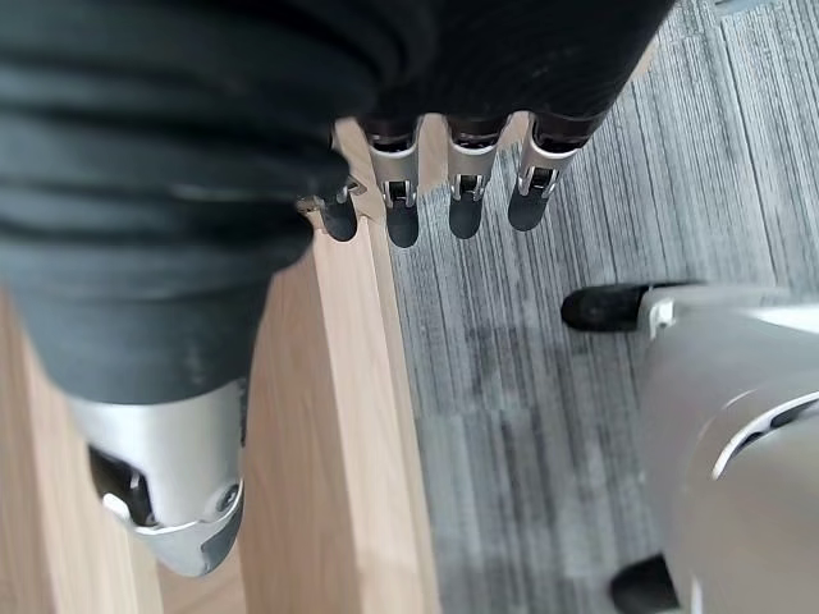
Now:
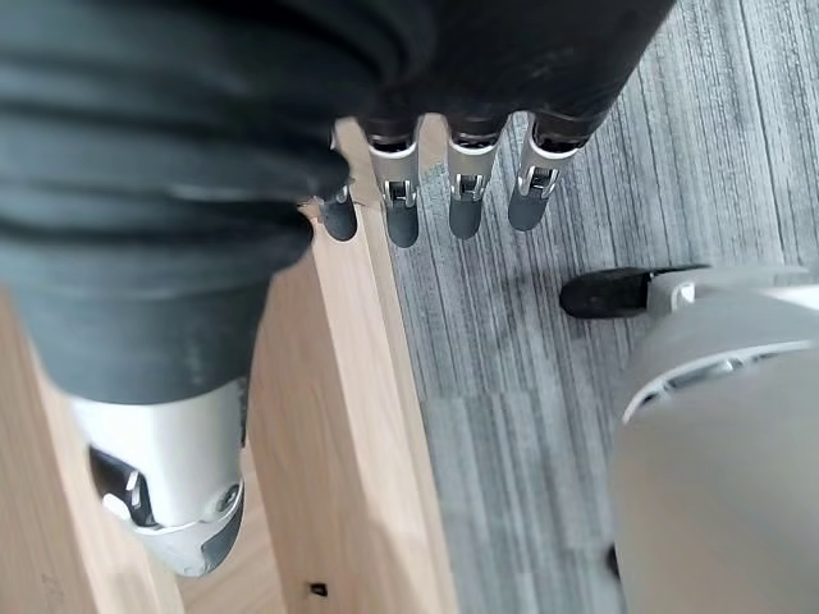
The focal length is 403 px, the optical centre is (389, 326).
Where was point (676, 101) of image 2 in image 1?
[671, 135]
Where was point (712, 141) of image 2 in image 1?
[705, 171]
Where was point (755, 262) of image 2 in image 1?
[748, 283]
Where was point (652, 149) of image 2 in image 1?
[649, 175]
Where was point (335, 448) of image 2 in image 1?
[324, 463]
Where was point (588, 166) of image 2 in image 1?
[589, 189]
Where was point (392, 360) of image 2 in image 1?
[391, 369]
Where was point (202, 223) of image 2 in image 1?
on the gripper
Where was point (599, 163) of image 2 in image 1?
[600, 186]
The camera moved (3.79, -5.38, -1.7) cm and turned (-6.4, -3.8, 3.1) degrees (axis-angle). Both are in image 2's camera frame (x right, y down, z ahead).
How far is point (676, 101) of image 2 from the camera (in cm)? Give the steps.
Match in image 1: (671, 135)
Lens distortion: small
Without the rotation = (671, 135) rotated by (6.4, 3.8, -3.1) degrees = (720, 46)
Parallax in y = 46 - 101 = -55 px
Pixels from centre = 46 - 326 = -280 px
Depth = (focal length × move down - pixels from centre × move ahead) / parallax = (403 × (-5.38) - (-280) × (-1.7)) / (-55) = (-2168.14 - 476) / (-55) = -2644.14 / (-55) = 48.1 cm
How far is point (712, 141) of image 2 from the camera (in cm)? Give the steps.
Match in image 1: (705, 171)
Lens distortion: small
Without the rotation = (705, 171) rotated by (6.4, 3.8, -3.1) degrees = (759, 86)
Parallax in y = 86 - 141 = -55 px
Pixels from centre = 86 - 326 = -240 px
Depth = (focal length × move down - pixels from centre × move ahead) / parallax = (403 × (-5.38) - (-240) × (-1.7)) / (-55) = (-2168.14 - 408) / (-55) = -2576.14 / (-55) = 46.8 cm
